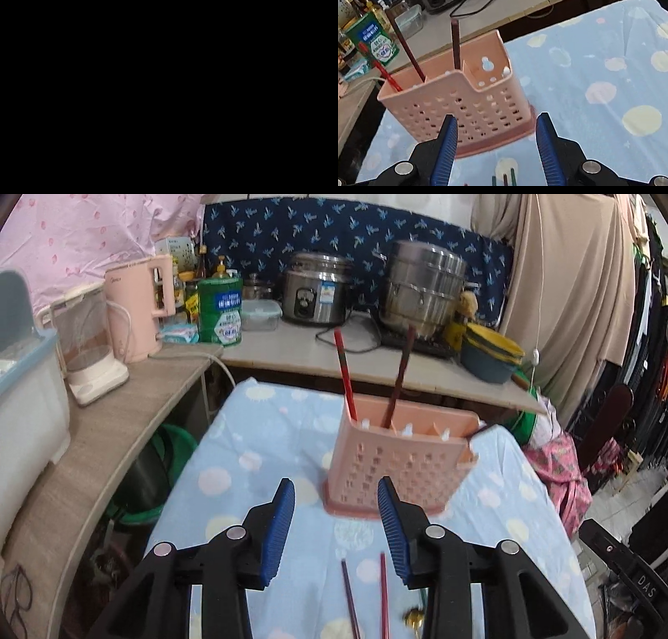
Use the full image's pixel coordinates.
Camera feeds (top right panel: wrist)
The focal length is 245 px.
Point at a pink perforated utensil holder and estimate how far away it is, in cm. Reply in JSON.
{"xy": [463, 108], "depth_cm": 31.2}
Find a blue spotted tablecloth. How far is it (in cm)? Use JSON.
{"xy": [652, 112], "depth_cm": 26.8}
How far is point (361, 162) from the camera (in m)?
0.642
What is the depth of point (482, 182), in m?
0.307
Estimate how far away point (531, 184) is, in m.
0.275
